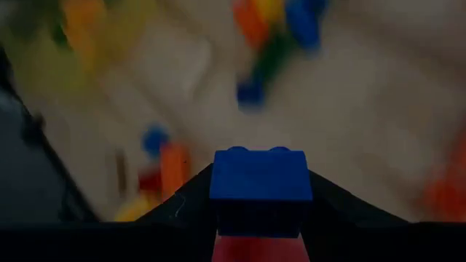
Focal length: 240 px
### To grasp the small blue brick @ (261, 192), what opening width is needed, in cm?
3.3 centimetres

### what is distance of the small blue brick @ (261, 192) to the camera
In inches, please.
3.0 inches

